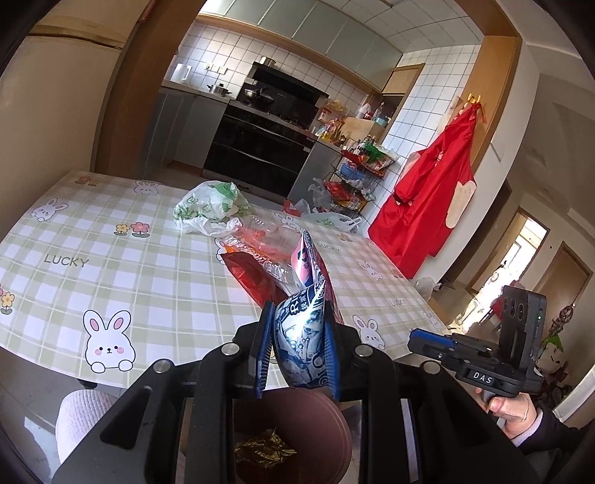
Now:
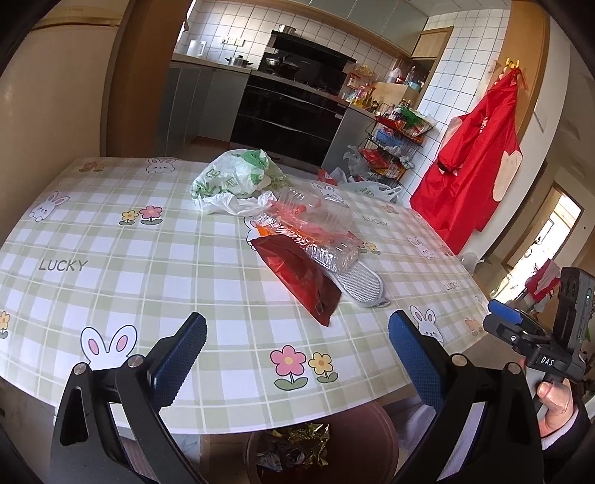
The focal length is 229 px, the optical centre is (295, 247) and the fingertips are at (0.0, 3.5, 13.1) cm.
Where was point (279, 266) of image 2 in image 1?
[241, 274]
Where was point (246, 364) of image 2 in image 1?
[214, 344]
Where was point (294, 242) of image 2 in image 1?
[254, 258]
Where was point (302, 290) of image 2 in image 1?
[258, 293]
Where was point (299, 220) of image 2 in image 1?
[259, 242]
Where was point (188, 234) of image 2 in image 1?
[171, 247]
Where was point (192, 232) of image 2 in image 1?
[173, 246]
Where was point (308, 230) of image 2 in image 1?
[265, 250]
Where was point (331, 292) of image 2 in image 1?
[281, 298]
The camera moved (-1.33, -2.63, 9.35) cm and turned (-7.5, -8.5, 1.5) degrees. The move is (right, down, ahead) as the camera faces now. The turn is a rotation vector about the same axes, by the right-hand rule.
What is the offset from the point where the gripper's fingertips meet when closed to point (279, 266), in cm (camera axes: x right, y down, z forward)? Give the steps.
Match in image 1: (241, 274)
Lens distortion: too large to triangulate
Depth: about 28.9 cm
Right of the camera = (x - centre x) * depth / focal length = (279 - 295) * 28.9 / 229 = -2.0 cm
Down from the camera = (y - centre y) * depth / focal length = (266 - 247) * 28.9 / 229 = 2.4 cm
From the fingertips = (right, down, depth) - fingertips = (-2.0, 2.4, 28.9) - (0.0, 3.5, 13.1) = (-2.0, -1.1, 15.8) cm
Between the fingers? no
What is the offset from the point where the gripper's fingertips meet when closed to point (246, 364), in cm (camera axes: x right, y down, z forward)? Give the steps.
Match in image 1: (214, 344)
Lens distortion: large, but it mostly cancels out here
Corrected for the turn = (214, 344) rotated by (7.5, 8.5, -1.5) degrees = (255, 309)
Shift in y = 309 - 364 = -55 px
Pixels from centre = 309 - 247 = 62 px
Depth = (focal length * move down - pixels from centre * move ahead) / shift = (229 * (-2.63) - 62 * 9.35) / (-55) = (-602.27 - 579.7) / (-55) = -1181.97 / (-55) = 21.5 cm
Right of the camera: about -5.2 cm
Down from the camera: about 12.4 cm
From the fingertips = (right, down, depth) - fingertips = (-5.2, 12.4, 21.5) - (0.0, 3.5, 13.1) = (-5.2, 8.9, 8.4) cm
Between the fingers? no
